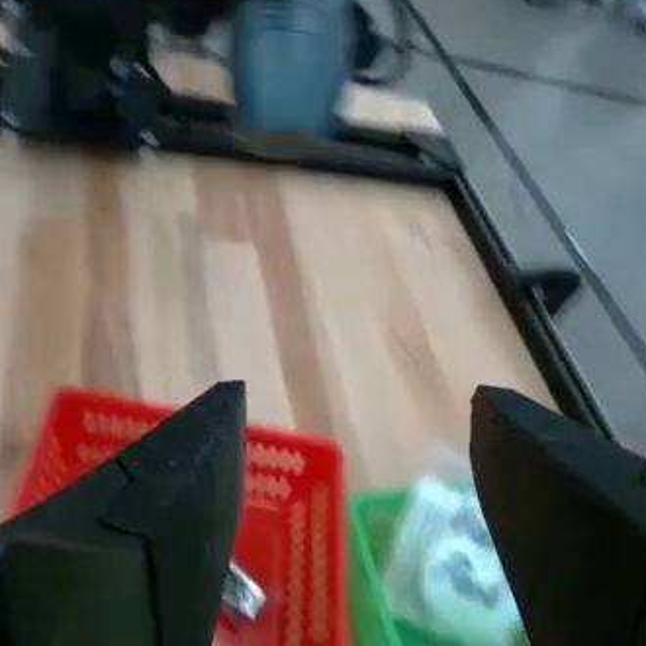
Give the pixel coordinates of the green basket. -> (443, 558)
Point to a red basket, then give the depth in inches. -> (294, 513), 14.0 inches
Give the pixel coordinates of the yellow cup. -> Not visible.
